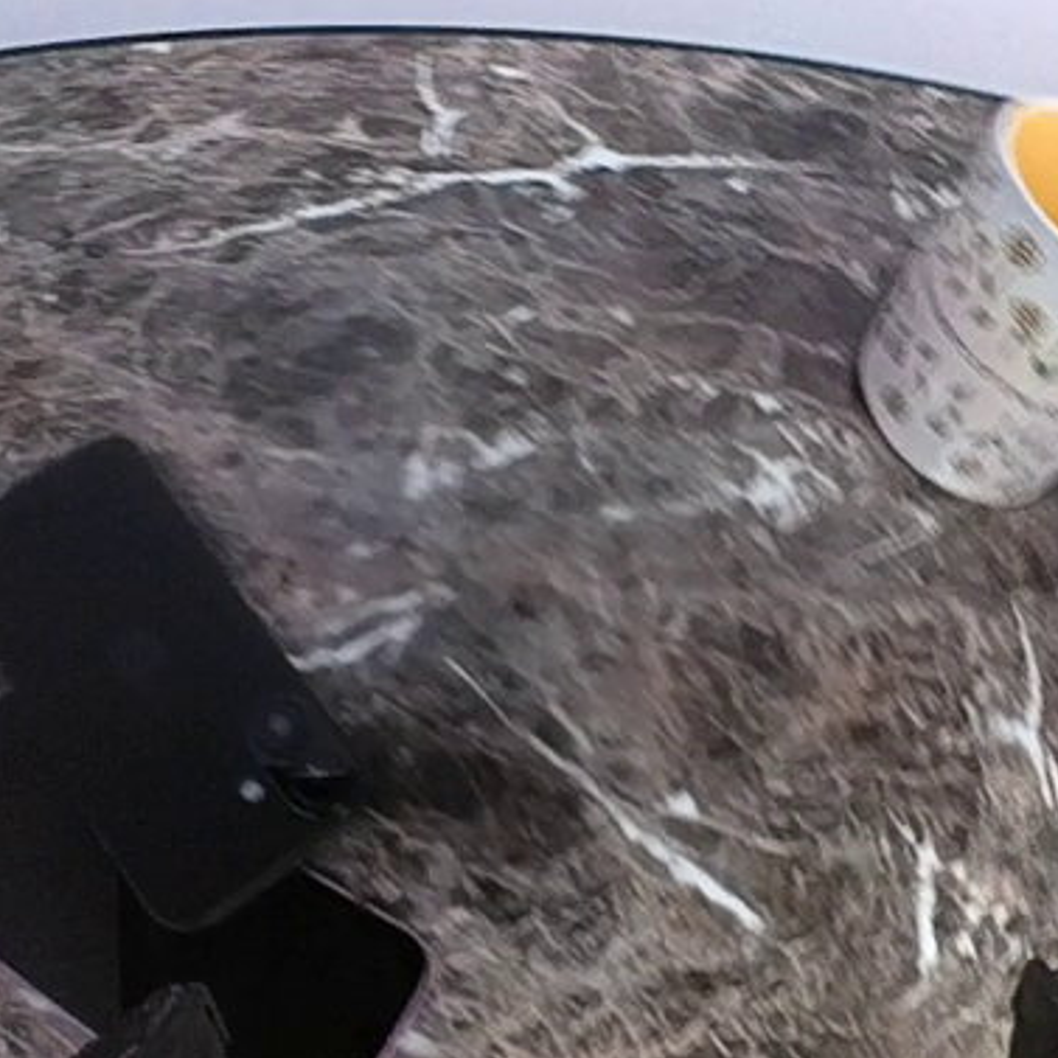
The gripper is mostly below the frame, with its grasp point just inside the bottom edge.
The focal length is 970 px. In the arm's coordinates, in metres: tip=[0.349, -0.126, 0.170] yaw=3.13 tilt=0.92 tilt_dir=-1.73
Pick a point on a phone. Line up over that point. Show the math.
Phone: pixel (312, 975)
Going straight down, the gripper lands at: (498, 1022)
Error right in the image ≈ -0.048 m
Error up in the image ≈ 0.009 m
Image right, in the arm's axes = (cos(yaw), sin(yaw)) = (cos(3.13), sin(3.13)) = (-1.000, 0.012)
Image up, in the arm's axes = (-sin(yaw), cos(yaw)) = (-0.012, -1.000)
Move = error right × image right + error up × image up = -0.048 × (-1.000, 0.012) + 0.009 × (-0.012, -1.000) = (0.048, -0.010) m
New position = tip + move = (0.349, -0.126) + (0.048, -0.010) = (0.397, -0.136) m
Distance to move = √(0.048² + (-0.010)²) = 0.049 m
Lined up already (within 0.02 m)? 0.049 ≥ 0.02, so no
